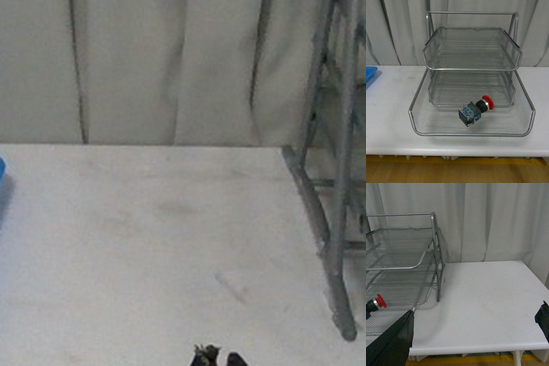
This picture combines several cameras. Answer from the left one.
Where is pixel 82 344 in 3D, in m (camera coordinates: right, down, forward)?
(-0.069, 0.110, 0.478)

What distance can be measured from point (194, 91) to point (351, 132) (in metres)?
0.216

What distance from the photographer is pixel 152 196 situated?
0.655m

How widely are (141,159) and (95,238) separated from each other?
150mm

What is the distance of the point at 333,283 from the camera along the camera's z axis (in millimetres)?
528

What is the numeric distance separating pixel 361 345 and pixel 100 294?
0.190 meters

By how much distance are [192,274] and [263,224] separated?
9.7 cm

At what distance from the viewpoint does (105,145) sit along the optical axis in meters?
0.744

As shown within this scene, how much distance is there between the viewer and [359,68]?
0.538m

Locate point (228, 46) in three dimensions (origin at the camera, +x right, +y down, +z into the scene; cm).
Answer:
(4.1, -12.6, 66.4)

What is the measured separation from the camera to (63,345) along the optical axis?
0.477m

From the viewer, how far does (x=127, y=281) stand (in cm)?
54.2

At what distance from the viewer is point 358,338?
0.495m

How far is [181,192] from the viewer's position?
0.664 m

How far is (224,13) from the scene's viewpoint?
25.33 inches

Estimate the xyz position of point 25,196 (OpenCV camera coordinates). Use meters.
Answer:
(-0.145, 0.012, 0.645)
